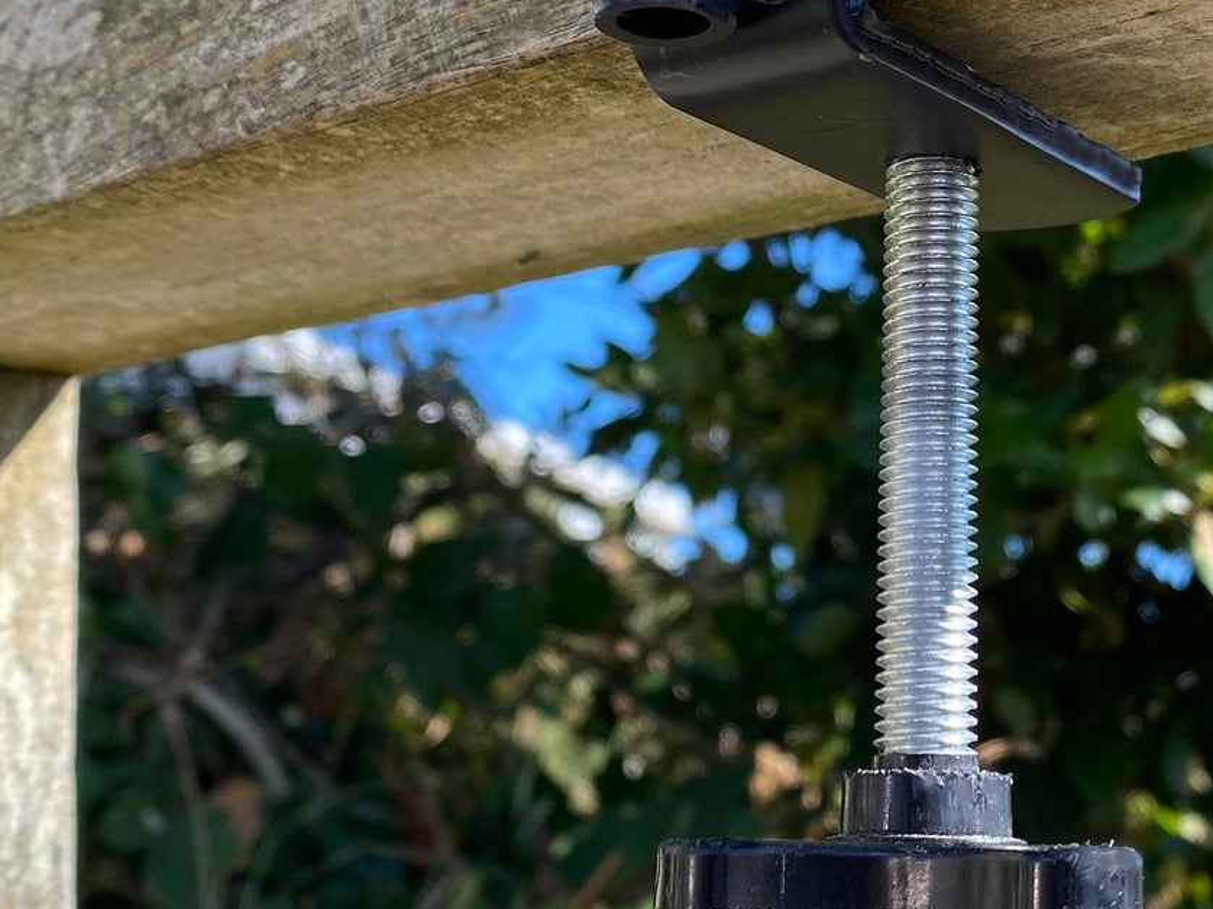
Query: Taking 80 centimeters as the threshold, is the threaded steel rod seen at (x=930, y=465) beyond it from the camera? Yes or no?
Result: No.
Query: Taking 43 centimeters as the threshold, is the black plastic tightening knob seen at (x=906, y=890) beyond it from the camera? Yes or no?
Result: No.
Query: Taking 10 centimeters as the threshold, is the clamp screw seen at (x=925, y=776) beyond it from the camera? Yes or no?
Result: Yes.
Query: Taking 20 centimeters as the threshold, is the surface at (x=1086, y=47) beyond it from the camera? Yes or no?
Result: Yes.
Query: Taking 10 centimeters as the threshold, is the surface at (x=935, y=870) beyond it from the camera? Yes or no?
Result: Yes.
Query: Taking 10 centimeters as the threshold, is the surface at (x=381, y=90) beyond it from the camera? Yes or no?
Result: Yes.
